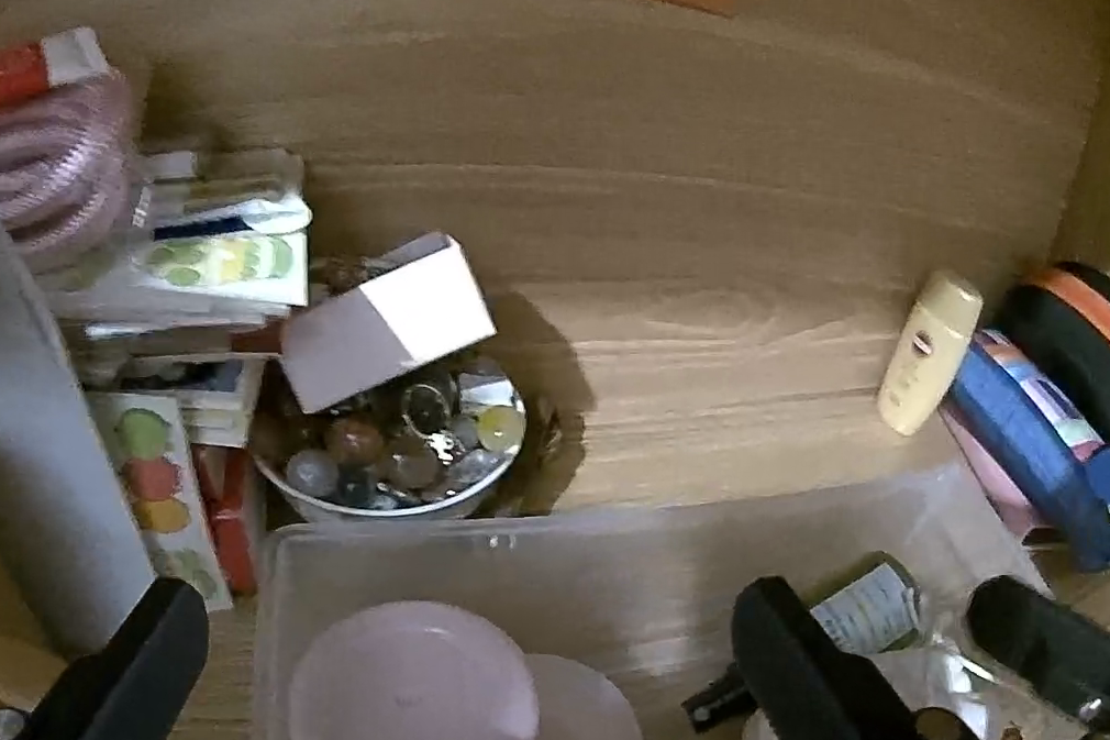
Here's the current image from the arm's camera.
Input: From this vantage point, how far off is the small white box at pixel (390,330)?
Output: 8.7 inches
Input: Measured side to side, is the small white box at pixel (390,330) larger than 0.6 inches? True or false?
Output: true
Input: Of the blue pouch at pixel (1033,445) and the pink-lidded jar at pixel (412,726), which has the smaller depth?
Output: the pink-lidded jar
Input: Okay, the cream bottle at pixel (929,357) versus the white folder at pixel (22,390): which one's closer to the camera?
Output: the white folder
